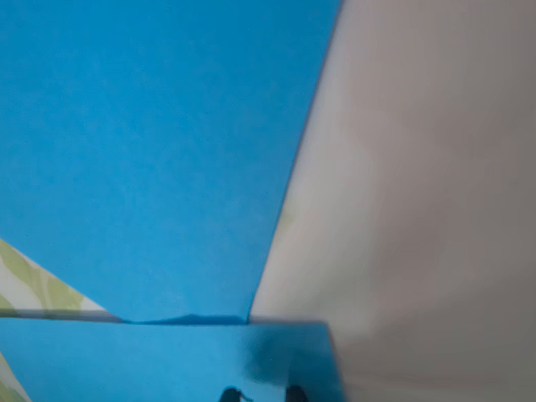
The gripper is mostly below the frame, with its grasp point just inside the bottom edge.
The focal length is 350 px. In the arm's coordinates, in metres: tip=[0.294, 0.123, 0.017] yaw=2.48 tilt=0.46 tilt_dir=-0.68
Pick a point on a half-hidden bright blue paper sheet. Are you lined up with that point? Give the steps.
Half-hidden bright blue paper sheet: at (125, 386)
Where the gripper would land: (274, 380)
Error right in the picture ≈ -0.066 m
Error up in the picture ≈ -0.040 m
Picture right, in the arm's axes = (cos(yaw), sin(yaw)) = (cos(2.48), sin(2.48)) = (-0.789, 0.614)
Picture up, in the arm's axes = (-sin(yaw), cos(yaw)) = (-0.614, -0.789)
Move = error right × picture right + error up × picture up = -0.066 × (-0.789, 0.614) + (-0.040) × (-0.614, -0.789) = (0.077, -0.009) m
New position = tip + move = (0.294, 0.123) + (0.077, -0.009) = (0.371, 0.114) m
Distance to move = √(0.077² + (-0.009)²) = 0.078 m
Lined up (within 0.02 m)? 0.078 ≥ 0.02, so no
